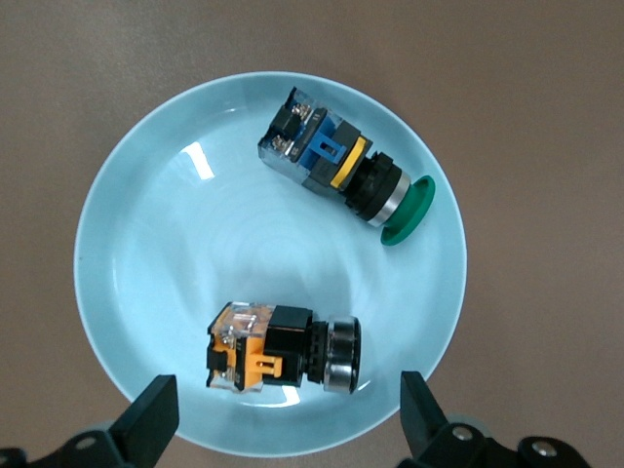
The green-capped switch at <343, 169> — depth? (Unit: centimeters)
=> about 16 cm
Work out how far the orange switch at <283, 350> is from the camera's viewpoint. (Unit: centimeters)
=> about 16 cm
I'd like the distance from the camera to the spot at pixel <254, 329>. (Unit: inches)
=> about 7 in
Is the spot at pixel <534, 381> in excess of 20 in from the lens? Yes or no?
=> no
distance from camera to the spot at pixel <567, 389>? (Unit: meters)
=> about 0.22 m
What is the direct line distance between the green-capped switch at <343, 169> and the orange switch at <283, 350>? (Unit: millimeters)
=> about 82 mm
